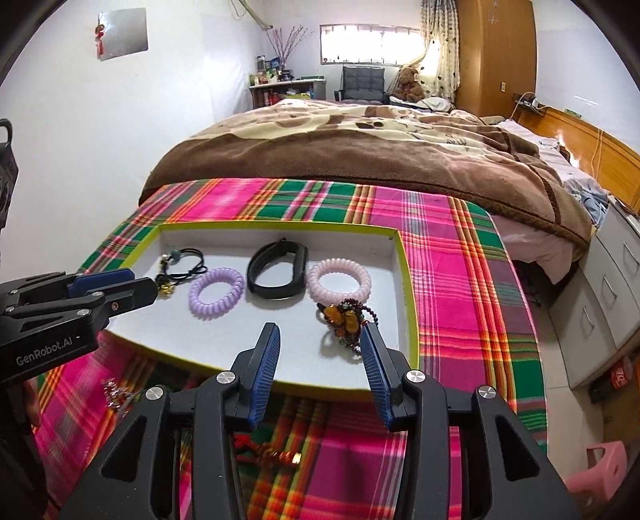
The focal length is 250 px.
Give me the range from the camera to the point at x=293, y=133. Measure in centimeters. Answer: 74.4 centimeters.
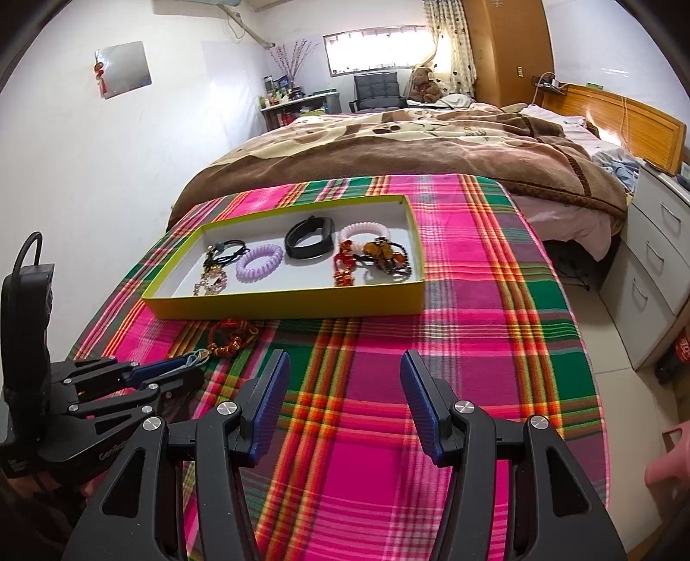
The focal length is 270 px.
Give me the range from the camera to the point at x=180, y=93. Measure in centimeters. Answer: 123.9 centimeters.
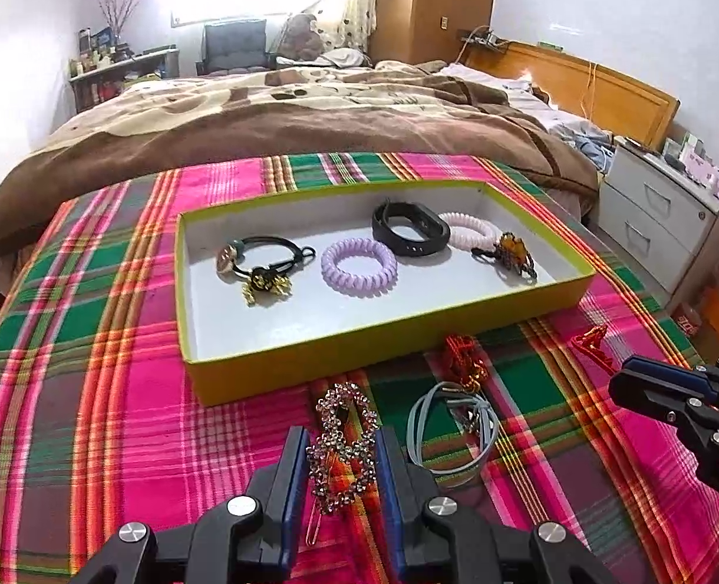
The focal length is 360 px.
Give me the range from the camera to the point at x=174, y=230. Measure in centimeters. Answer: 28.4 centimeters.
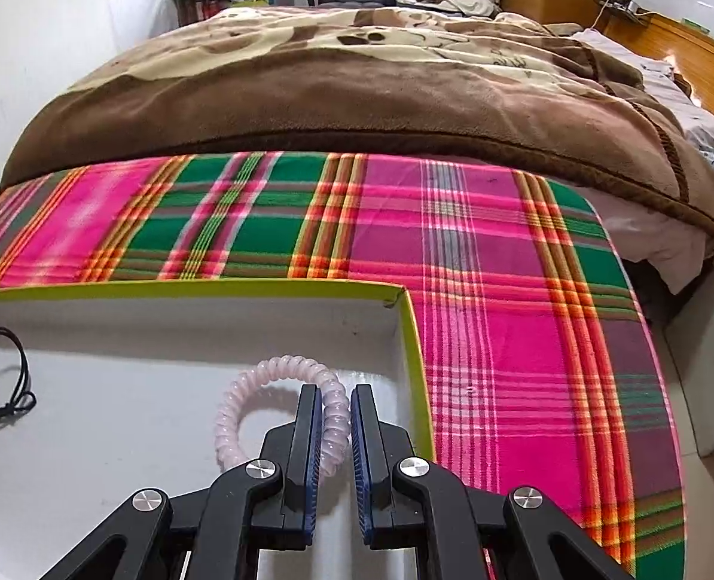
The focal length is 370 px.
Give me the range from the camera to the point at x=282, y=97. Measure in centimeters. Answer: 53.0 centimeters.
